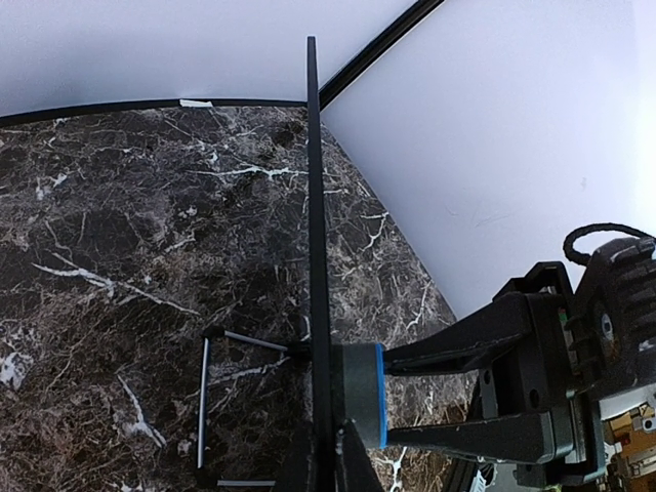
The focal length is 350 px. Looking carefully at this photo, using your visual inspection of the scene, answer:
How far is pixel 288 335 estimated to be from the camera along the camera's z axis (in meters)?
0.401

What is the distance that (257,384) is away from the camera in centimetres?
33.9

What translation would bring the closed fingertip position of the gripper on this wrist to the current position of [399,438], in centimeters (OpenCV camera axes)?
(2.9, 2.0, 2.8)

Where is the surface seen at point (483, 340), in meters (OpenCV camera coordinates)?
(0.067, 0.038, 0.129)

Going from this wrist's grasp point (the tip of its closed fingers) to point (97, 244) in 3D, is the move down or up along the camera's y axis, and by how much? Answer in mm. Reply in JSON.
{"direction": "up", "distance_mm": 56}

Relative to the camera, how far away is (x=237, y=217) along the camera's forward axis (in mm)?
437

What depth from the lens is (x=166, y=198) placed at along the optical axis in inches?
14.72

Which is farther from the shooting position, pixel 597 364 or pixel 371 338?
pixel 371 338

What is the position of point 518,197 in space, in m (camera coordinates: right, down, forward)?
(0.421, -0.105, 0.658)

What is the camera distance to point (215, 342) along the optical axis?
33.3 cm

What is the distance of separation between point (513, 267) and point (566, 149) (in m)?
0.285

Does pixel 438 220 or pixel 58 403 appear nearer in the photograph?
pixel 58 403

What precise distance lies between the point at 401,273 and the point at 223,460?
479 mm

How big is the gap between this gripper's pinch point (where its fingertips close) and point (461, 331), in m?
0.073

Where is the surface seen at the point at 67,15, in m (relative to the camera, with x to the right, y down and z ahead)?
(-0.253, -0.232, 0.236)

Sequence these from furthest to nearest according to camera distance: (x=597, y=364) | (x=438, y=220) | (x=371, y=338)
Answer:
1. (x=438, y=220)
2. (x=371, y=338)
3. (x=597, y=364)

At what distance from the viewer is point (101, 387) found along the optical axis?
0.769 feet

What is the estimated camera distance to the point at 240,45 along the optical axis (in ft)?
1.542

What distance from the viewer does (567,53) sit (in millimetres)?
504

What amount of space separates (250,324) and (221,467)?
0.157 m

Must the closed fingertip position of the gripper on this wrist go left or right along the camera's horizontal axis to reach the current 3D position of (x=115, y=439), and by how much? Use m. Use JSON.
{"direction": "left", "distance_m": 0.165}

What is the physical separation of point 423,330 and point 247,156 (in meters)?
0.427

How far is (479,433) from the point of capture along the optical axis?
0.362ft

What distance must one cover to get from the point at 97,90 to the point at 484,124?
2.279 ft

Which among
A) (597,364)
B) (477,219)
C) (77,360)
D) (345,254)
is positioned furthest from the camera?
(477,219)

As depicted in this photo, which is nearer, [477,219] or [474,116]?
[474,116]

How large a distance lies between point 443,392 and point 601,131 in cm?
59.6
